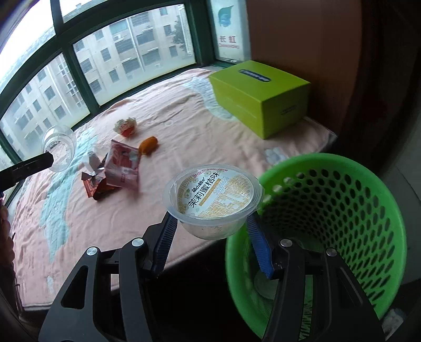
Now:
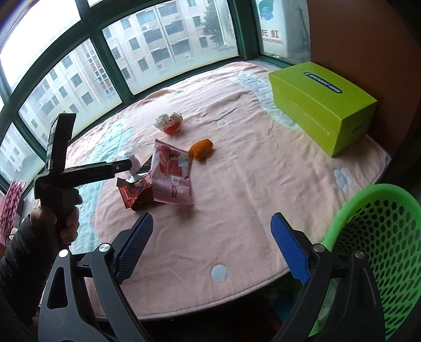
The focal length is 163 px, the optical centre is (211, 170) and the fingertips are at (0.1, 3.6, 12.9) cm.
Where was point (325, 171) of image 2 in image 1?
[255, 151]
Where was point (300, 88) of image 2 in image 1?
[230, 83]
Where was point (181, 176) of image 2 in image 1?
[131, 167]
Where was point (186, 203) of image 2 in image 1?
[133, 187]
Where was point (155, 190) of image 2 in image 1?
[108, 177]
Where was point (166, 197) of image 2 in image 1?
[117, 183]
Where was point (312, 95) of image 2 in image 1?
[239, 86]
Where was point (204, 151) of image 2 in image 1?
[151, 146]
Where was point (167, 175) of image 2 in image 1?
[118, 166]
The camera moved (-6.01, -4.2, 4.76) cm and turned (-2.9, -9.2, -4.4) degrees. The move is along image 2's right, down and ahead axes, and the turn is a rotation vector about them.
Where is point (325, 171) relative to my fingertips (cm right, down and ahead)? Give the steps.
In image 1: (255, 151)
Lens distortion: too large to triangulate
Estimated depth ≈ 21.9 cm
Right of the camera ≈ 18.7 cm
Down from the camera ≈ 0.2 cm
From the fingertips = (right, down, depth) - fingertips = (18.7, 0.2, 21.9) - (0.1, 3.6, 12.9) = (18.6, -3.4, 9.0) cm
Is that point where the fingertips would close? no
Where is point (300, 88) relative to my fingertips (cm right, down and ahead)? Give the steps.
In image 1: (230, 83)
Lens distortion: too large to triangulate
Estimated depth ≈ 23.4 cm
Right of the camera ≈ 15.9 cm
Down from the camera ≈ -14.6 cm
From the fingertips = (right, down, depth) - fingertips = (15.9, -14.6, 23.4) - (0.1, 3.6, 12.9) = (15.8, -18.2, 10.5) cm
Is that point where the fingertips would close? no
